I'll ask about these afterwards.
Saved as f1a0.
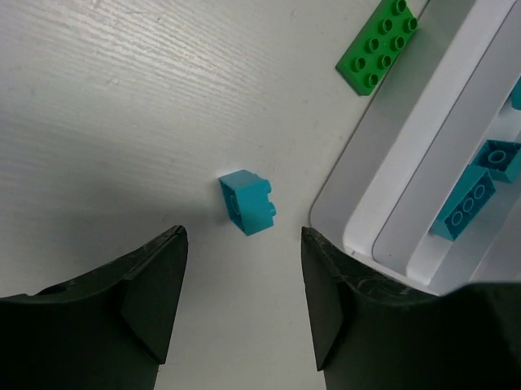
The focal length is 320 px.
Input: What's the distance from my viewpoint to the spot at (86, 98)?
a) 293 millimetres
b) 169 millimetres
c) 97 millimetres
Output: b)
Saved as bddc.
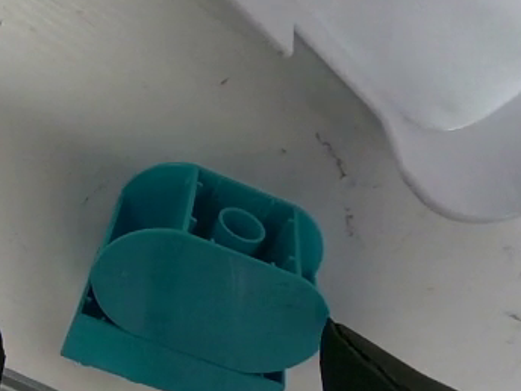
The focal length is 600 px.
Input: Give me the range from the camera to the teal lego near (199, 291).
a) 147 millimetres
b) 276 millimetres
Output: a)
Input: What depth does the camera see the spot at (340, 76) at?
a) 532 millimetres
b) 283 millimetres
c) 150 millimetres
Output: c)
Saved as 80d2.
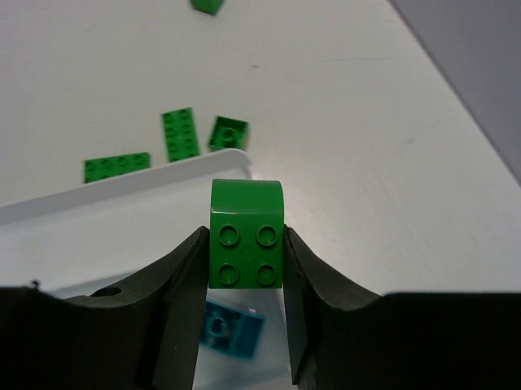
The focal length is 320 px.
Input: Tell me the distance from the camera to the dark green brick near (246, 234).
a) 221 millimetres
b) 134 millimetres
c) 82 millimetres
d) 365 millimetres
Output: b)
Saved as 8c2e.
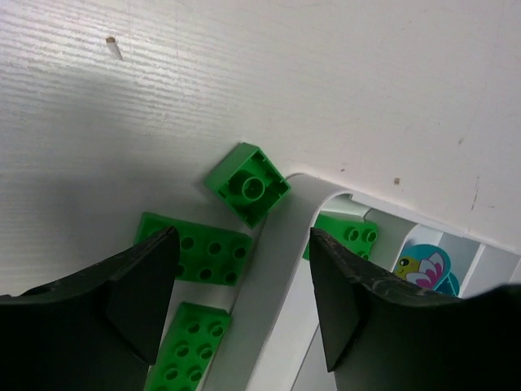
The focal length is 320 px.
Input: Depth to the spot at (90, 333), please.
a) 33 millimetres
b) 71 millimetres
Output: b)
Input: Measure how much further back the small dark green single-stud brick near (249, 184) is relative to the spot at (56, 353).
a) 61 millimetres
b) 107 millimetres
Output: b)
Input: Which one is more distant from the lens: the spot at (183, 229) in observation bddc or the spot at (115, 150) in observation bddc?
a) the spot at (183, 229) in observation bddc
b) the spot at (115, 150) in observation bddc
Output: b)
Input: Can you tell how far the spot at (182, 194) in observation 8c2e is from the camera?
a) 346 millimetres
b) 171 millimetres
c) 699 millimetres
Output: b)
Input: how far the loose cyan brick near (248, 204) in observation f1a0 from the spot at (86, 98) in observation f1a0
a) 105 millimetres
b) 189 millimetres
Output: a)
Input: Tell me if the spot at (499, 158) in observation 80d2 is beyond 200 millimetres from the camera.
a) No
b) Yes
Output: b)
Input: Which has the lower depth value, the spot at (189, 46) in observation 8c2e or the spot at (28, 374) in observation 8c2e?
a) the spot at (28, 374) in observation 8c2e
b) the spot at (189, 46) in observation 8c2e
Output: a)
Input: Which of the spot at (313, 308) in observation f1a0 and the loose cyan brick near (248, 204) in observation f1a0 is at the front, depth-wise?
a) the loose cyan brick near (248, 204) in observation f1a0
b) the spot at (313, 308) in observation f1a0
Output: b)
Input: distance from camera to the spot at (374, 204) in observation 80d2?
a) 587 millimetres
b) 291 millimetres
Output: b)
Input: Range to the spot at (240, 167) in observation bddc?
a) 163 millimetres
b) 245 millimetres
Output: a)
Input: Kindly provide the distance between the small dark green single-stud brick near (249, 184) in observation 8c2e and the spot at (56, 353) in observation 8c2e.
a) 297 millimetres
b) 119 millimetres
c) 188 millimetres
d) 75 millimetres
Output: b)
